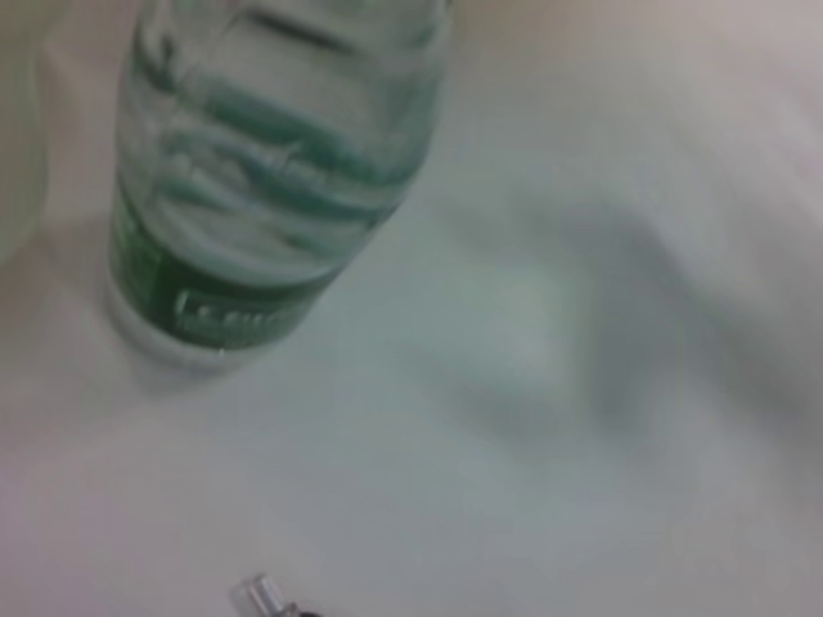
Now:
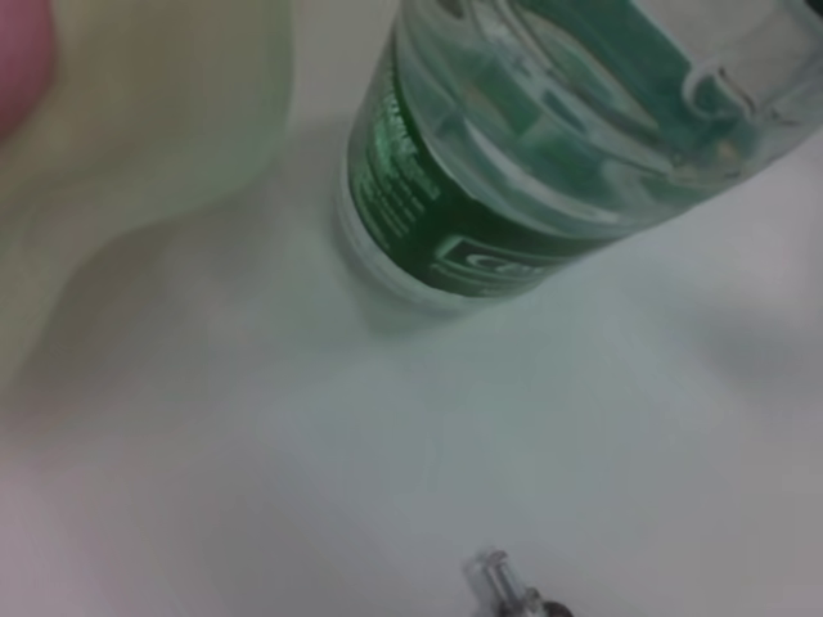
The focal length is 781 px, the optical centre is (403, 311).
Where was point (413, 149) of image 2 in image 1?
[134, 224]
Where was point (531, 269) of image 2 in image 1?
[252, 316]
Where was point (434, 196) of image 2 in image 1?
[157, 259]
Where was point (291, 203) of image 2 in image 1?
[68, 287]
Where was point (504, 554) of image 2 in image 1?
[264, 574]
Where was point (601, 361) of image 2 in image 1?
[347, 406]
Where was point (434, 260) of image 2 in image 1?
[176, 316]
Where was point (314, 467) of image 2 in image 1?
[90, 513]
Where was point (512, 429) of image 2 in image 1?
[272, 468]
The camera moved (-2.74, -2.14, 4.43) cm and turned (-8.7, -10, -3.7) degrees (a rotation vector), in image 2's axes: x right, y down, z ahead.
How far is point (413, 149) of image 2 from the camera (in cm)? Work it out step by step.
Same point in image 1: (134, 224)
Lens distortion: small
Without the rotation = (134, 224) rotated by (8.7, 10, 3.7) degrees = (284, 94)
Shift in x = 284 - 413 = -129 px
Pixels from centre = 284 - 403 = -119 px
Depth = (focal length · move right - pixels from centre · move ahead) / shift = (781 · (-2.74) - (-119) · 4.43) / (-129) = (-2139.94 - (-527.17)) / (-129) = -1612.77 / (-129) = 12.5 cm
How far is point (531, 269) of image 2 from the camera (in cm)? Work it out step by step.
Same point in image 1: (252, 316)
Lens distortion: small
Without the rotation = (252, 316) rotated by (8.7, 10, 3.7) degrees = (393, 192)
Shift in x = 393 - 531 = -138 px
Pixels from centre = 393 - 403 = -10 px
Depth = (focal length · move right - pixels from centre · move ahead) / shift = (781 · (-2.74) - (-10) · 4.43) / (-138) = (-2139.94 - (-44.3)) / (-138) = -2095.64 / (-138) = 15.2 cm
